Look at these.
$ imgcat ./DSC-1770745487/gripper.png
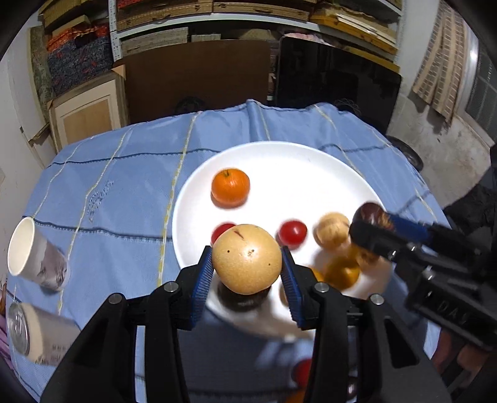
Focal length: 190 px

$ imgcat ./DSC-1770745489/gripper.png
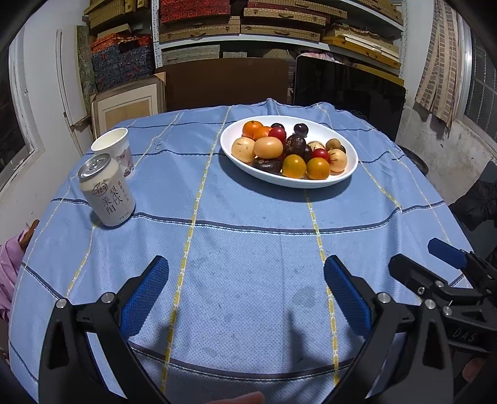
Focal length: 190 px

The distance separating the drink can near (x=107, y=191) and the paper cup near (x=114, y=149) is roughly 0.095 m.
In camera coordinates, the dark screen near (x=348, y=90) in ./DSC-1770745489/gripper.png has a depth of 1.003 m.
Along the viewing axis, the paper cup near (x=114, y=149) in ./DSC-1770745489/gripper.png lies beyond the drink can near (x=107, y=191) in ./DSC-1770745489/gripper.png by 0.051 m.
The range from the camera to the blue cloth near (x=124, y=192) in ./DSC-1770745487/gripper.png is 0.245 m.
